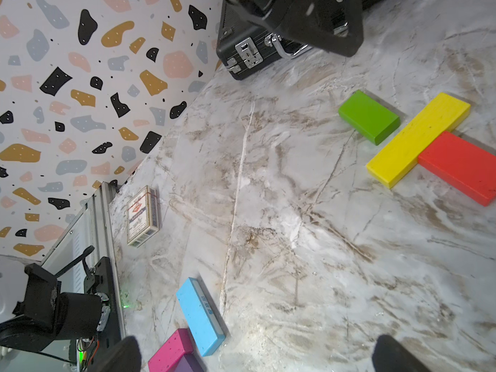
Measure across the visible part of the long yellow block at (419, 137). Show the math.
Real size ≈ 2.6 cm
Endpoints: (407, 125), (427, 146)
Size in the image = √((427 - 407)² + (146 - 125)²) = 29 px
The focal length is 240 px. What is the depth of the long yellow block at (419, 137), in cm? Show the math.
Distance from the camera = focal length × real size / size in the image = 240 × 2.6 / 29 = 21.5 cm
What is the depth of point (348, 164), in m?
0.263
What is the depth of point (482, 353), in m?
0.164
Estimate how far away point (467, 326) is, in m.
0.172
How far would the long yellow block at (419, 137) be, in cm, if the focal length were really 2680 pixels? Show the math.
Distance from the camera = focal length × real size / size in the image = 2680 × 2.6 / 29 = 240.3 cm
